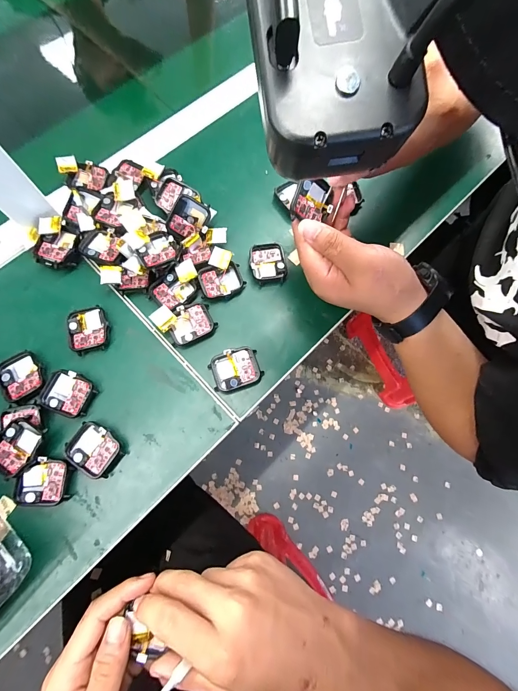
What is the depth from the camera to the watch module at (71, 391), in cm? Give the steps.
Opposite edges: (47, 381), (88, 406)
Physical span across the view ≈ 4.5 cm
Span in pixels = √((88 − 47)² + (406 − 381)²) = 48 px
Focal length ≈ 300 px
Depth = focal length × physical span / span in pixels = 300 × 4.5 / 48 = 28.1 cm
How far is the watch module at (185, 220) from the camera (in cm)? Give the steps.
Opposite edges: (197, 201), (177, 240)
Physical span across the view ≈ 4.6 cm
Span in pixels = √((197 − 177)² + (240 − 201)²) = 44 px
Depth = focal length × physical span / span in pixels = 300 × 4.6 / 44 = 31.4 cm
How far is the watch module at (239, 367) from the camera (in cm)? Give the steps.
Opposite edges: (208, 368), (256, 352)
Physical span across the view ≈ 4.9 cm
Span in pixels = √((256 − 208)² + (368 − 352)²) = 51 px
Depth = focal length × physical span / span in pixels = 300 × 4.9 / 51 = 28.8 cm
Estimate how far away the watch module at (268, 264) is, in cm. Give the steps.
Opposite edges: (268, 243), (268, 283)
Physical span across the view ≈ 4.3 cm
Span in pixels = 283 − 243 = 40 px
Depth = focal length × physical span / span in pixels = 300 × 4.3 / 40 = 32.2 cm
